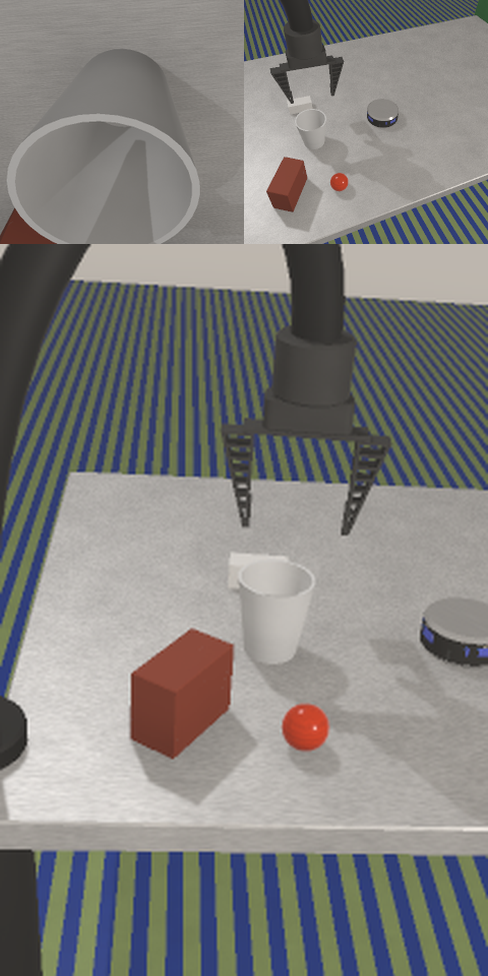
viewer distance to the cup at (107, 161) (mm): 202
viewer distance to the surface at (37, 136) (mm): 134
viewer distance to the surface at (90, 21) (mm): 192
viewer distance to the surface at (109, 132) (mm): 217
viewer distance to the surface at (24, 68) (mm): 211
